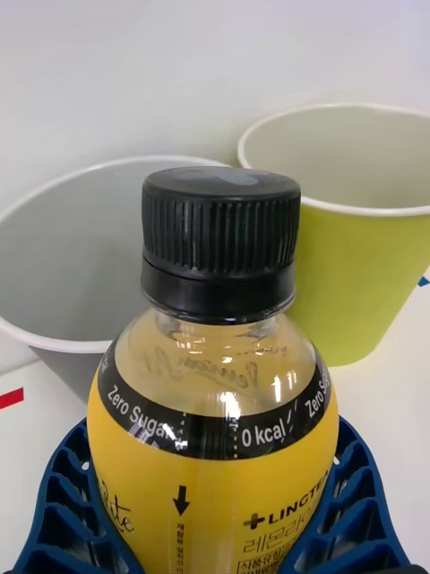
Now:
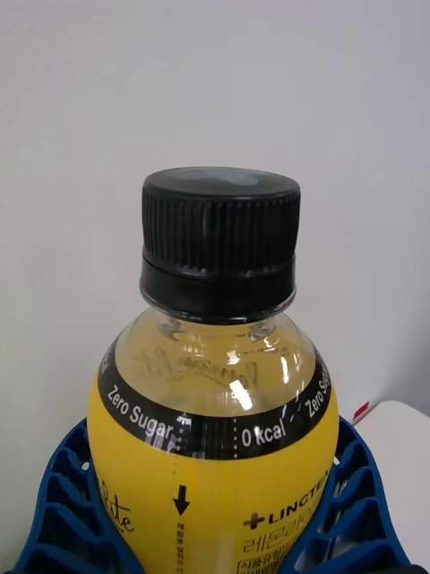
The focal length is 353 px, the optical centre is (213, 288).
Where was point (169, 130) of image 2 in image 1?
out of view
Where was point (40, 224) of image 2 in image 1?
out of view
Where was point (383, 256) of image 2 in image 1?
out of view
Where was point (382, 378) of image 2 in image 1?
out of view
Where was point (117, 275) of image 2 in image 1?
out of view
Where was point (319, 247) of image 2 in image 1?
out of view
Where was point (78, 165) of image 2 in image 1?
out of view
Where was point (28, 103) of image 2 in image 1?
out of view
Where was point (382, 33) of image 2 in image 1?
out of view
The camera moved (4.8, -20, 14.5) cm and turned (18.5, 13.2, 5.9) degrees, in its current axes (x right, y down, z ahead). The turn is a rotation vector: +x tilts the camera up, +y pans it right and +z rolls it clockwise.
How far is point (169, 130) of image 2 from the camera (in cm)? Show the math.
In image 1: out of view, so can't triangulate
Estimated depth ≈ 24.5 cm
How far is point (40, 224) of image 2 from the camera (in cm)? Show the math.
In image 1: out of view, so can't triangulate
Estimated depth ≈ 22.2 cm
